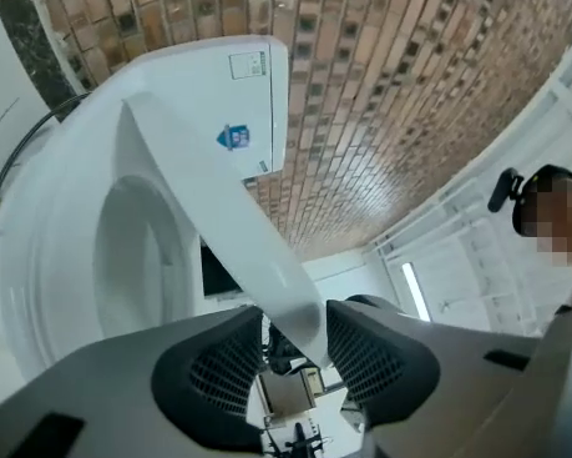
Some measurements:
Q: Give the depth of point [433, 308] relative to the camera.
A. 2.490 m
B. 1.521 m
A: A
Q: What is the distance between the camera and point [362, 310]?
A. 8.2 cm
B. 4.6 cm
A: A
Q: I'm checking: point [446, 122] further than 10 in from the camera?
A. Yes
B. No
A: A
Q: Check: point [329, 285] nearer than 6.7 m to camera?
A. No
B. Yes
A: B
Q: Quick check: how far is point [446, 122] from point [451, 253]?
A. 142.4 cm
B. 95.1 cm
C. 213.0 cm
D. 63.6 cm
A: C
